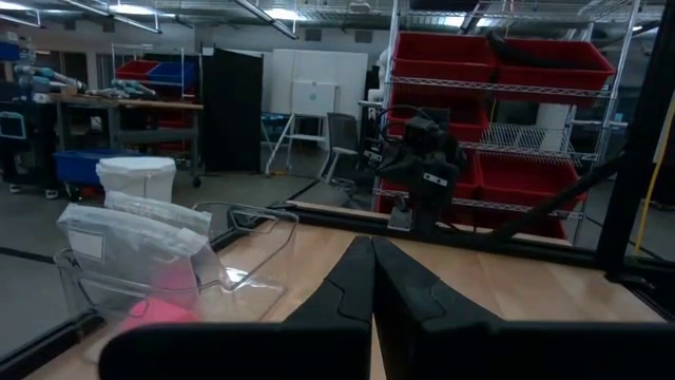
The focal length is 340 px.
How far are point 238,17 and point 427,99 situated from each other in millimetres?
4732

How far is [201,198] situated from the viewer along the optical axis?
3.68 m

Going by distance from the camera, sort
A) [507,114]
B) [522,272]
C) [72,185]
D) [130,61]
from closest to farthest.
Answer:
[522,272]
[507,114]
[72,185]
[130,61]

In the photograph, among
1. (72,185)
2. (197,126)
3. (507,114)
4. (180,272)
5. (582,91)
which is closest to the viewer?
(180,272)

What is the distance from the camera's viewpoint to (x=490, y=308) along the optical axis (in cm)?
50.1

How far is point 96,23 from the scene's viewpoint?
531.0 cm

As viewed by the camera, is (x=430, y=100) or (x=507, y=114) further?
(x=507, y=114)

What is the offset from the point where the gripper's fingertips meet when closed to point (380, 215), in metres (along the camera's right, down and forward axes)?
(0.097, 0.042, 0.802)

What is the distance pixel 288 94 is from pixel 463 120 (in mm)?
3869

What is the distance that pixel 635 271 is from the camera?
666 millimetres

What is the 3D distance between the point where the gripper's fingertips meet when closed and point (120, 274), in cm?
30.5

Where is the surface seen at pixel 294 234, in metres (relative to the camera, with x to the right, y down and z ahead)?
(-0.096, 0.089, 0.731)

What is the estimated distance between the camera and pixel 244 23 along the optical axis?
5.65 m

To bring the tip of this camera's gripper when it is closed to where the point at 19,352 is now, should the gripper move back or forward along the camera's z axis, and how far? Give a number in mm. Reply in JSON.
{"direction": "forward", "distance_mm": 211}

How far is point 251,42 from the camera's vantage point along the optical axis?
569.0 cm

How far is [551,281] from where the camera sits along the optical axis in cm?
61.0

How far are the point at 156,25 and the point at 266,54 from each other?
6.188 ft

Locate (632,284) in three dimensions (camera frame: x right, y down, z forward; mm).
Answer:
(536, 168, 619)

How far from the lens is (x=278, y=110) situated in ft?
17.98

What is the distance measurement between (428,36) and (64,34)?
18.599 ft

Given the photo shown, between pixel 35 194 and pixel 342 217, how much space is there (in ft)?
12.94

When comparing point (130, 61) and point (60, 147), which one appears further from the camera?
point (130, 61)

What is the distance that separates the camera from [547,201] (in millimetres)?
697

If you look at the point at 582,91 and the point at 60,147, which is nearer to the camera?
the point at 582,91

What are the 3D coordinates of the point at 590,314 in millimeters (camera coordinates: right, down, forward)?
(377, 182, 509)

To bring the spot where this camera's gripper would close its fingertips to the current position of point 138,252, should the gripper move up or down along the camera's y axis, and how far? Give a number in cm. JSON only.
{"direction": "down", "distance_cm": 3.6}

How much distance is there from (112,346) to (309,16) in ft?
19.93
